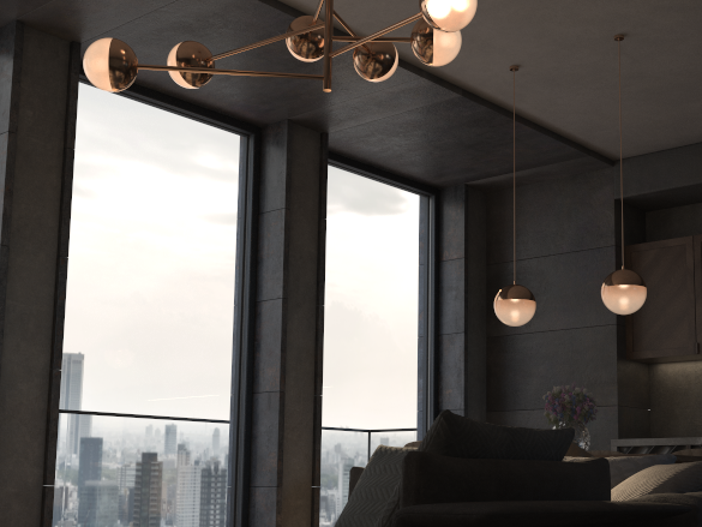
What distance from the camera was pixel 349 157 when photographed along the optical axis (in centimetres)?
792

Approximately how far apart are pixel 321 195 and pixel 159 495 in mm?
2265

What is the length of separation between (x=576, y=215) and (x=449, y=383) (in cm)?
164

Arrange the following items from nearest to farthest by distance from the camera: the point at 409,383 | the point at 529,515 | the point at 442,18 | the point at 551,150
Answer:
the point at 529,515 < the point at 442,18 < the point at 551,150 < the point at 409,383

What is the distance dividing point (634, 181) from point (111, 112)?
375 centimetres

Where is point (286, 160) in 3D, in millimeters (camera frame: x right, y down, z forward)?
(-418, -673, 7077)

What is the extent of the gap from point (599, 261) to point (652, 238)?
573 millimetres

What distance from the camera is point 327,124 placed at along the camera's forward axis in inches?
284

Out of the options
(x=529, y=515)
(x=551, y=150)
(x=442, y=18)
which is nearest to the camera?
(x=529, y=515)

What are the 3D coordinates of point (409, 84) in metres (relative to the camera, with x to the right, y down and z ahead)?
(0.36, -1.08, 6.46)

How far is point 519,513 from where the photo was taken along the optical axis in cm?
201

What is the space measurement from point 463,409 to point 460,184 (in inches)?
71.2

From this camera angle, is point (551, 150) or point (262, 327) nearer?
point (262, 327)

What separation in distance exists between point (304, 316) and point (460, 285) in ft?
5.74

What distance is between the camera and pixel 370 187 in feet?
26.6

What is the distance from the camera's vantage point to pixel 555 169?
8.05 metres

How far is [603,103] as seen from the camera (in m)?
6.79

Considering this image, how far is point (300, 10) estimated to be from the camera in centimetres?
565

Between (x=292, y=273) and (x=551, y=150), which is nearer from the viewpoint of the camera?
(x=292, y=273)

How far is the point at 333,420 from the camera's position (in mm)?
7487

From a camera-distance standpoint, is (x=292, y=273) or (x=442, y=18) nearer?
(x=442, y=18)

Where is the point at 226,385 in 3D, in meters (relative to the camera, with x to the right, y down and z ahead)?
(-0.79, 0.79, 6.84)

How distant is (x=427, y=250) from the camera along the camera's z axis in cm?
851
